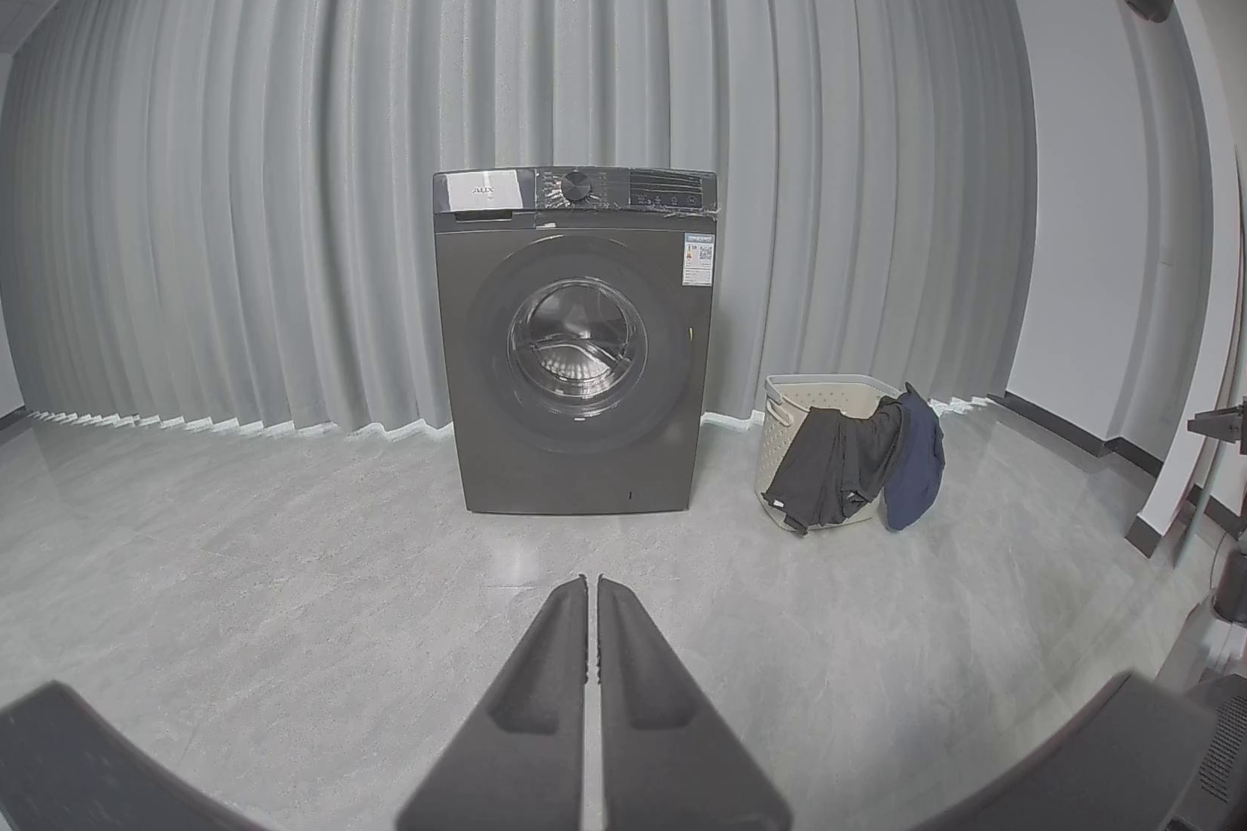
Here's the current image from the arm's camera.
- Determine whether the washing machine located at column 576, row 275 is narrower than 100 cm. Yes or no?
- yes
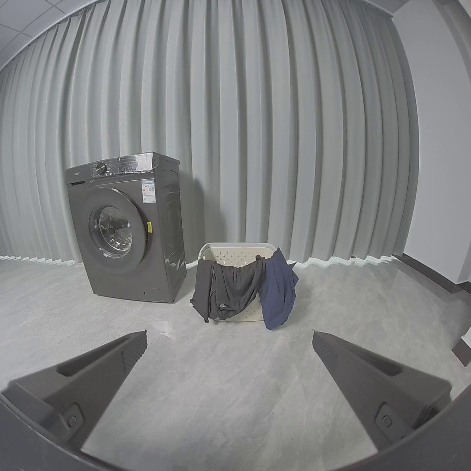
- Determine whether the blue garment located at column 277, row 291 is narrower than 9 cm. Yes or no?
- no
